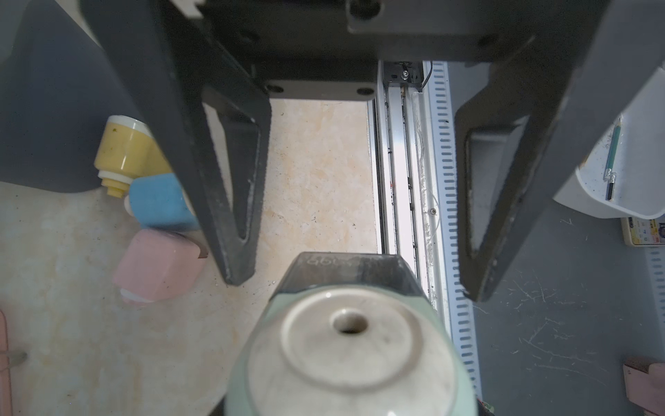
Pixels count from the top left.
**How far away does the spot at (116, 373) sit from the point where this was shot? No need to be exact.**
30 centimetres

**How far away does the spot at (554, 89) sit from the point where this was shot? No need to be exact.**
6 centimetres

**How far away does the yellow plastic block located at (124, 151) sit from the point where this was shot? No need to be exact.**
26 centimetres

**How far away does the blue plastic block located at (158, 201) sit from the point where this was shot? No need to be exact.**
26 centimetres

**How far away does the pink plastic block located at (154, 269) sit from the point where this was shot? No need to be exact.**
25 centimetres

